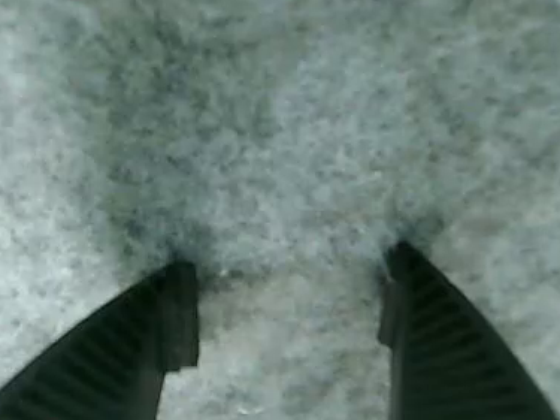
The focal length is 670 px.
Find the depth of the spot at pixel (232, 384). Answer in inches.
6.5 inches
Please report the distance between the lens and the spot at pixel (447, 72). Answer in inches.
4.9 inches
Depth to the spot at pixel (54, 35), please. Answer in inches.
4.6 inches
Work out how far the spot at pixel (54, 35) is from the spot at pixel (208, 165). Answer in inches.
1.5 inches
